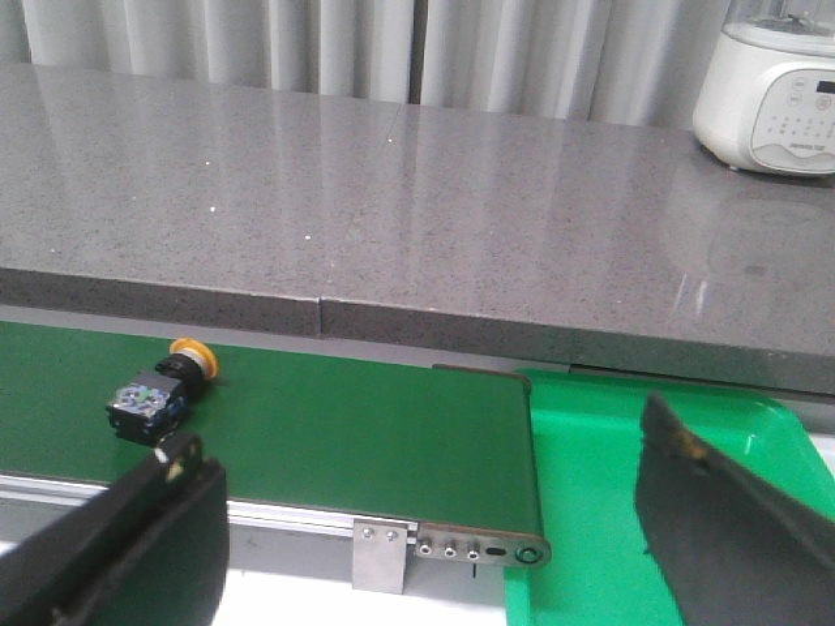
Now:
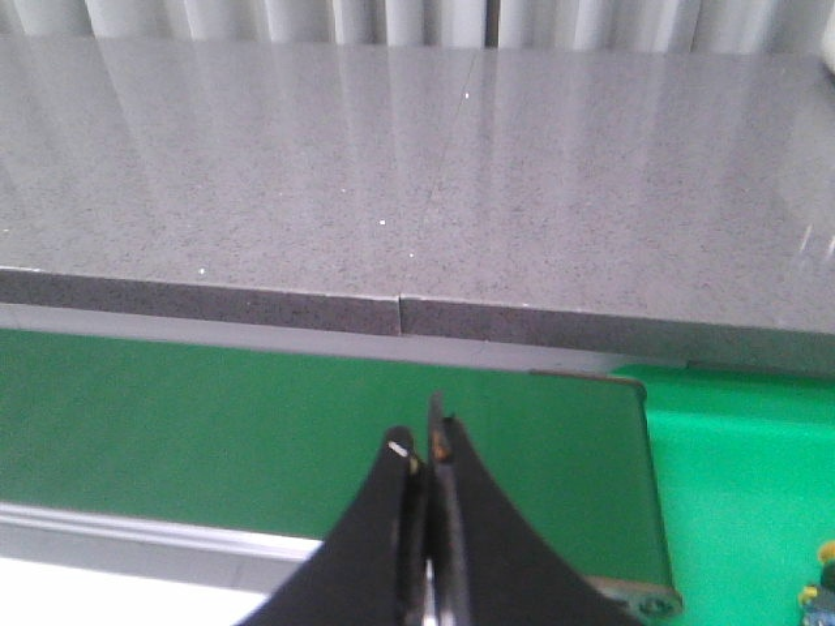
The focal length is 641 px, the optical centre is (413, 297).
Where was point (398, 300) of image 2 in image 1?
[318, 301]
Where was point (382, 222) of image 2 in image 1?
[308, 237]
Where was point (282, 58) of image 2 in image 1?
[219, 96]
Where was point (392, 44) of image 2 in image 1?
[323, 94]
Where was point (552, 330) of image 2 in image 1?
[454, 332]
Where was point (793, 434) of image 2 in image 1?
hidden
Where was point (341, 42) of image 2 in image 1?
[276, 88]
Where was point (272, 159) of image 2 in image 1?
[205, 180]
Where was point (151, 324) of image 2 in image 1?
[79, 318]
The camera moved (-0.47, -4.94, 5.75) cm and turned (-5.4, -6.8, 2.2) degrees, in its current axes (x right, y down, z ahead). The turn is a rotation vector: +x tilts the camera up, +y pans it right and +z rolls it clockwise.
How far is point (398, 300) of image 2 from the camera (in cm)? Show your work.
Same point in image 1: (318, 301)
Lens distortion: small
With the camera's turn undone = (318, 301) rotated by (5.4, 6.8, -2.2) degrees = (394, 243)
Parallax in y = 243 - 300 = -57 px
Pixels from centre = 243 - 297 = -54 px
Depth = (focal length * move down - pixels from centre * move ahead) / parallax = (641 * (-4.94) - (-54) * 5.75) / (-57) = (-3166.54 - (-310.5)) / (-57) = -2856.04 / (-57) = 50.1 cm
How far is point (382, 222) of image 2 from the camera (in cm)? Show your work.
Same point in image 1: (308, 237)
Lens distortion: small
With the camera's turn undone = (308, 237) rotated by (5.4, 6.8, -2.2) degrees = (381, 179)
Parallax in y = 179 - 222 = -43 px
Pixels from centre = 179 - 297 = -118 px
Depth = (focal length * move down - pixels from centre * move ahead) / parallax = (641 * (-4.94) - (-118) * 5.75) / (-43) = (-3166.54 - (-678.5)) / (-43) = -2488.04 / (-43) = 57.9 cm
